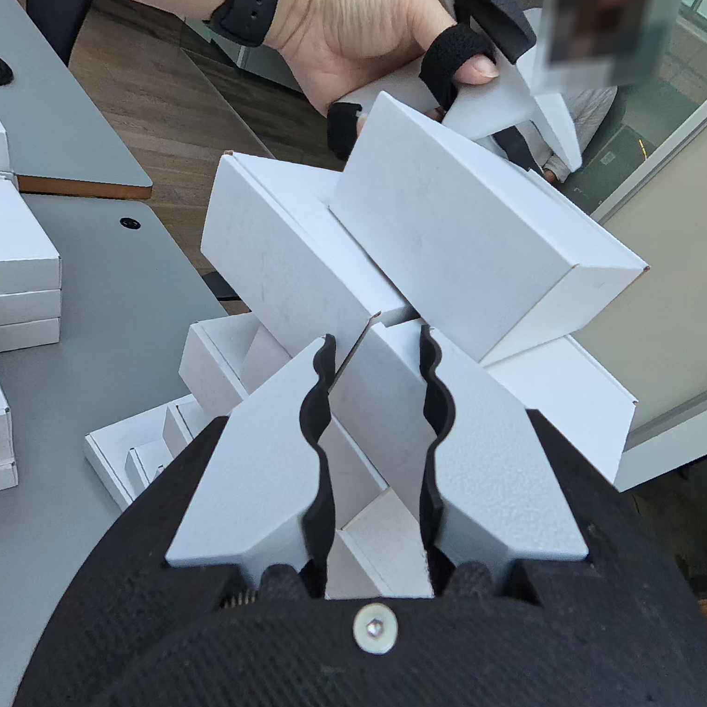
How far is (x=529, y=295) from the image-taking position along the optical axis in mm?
121

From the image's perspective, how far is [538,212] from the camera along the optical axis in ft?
0.453

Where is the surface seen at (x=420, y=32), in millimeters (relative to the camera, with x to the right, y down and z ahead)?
(38, -173, 207)

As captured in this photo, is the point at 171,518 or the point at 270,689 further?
the point at 171,518

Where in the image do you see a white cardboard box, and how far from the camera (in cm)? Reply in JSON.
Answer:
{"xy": [467, 230], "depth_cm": 13.2}

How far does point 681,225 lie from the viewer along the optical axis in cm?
155.9

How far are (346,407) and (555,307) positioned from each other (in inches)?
3.65

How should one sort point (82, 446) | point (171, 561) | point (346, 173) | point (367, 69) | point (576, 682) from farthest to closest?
1. point (82, 446)
2. point (367, 69)
3. point (346, 173)
4. point (171, 561)
5. point (576, 682)

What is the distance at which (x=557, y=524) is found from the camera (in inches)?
2.50

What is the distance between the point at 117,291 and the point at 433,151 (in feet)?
2.314

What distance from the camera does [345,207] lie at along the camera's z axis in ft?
0.556

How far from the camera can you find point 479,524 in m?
0.064

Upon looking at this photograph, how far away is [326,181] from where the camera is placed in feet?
0.645

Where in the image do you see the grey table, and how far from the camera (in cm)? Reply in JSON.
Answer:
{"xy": [119, 288], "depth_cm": 69.9}

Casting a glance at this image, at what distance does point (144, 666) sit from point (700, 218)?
7.223 feet

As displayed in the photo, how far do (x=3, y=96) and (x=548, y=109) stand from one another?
109.0 centimetres

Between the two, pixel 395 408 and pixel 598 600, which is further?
pixel 395 408

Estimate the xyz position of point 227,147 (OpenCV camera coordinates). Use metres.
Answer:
(-0.904, -1.511, 2.906)

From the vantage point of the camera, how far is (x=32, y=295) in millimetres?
501
